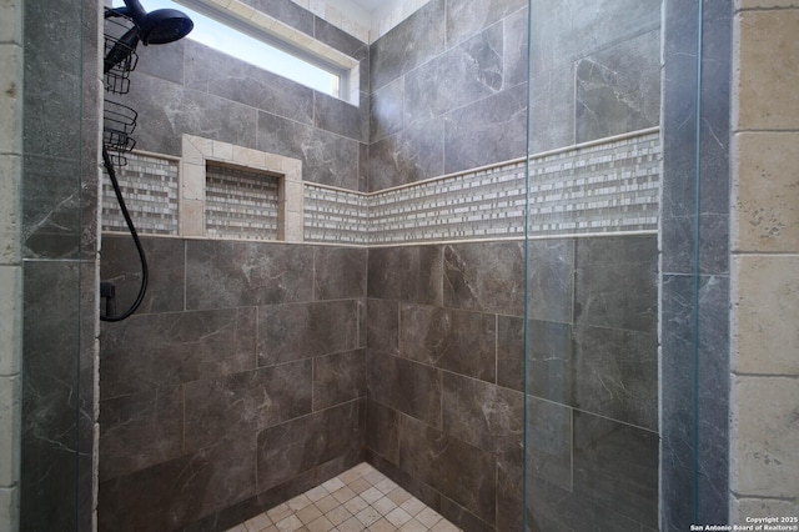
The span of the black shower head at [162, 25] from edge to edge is 0.1 meters.
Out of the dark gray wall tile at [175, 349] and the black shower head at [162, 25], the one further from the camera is the dark gray wall tile.
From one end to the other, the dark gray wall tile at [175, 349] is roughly 0.6 meters.
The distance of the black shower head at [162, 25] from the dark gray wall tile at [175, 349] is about 1.2 meters.
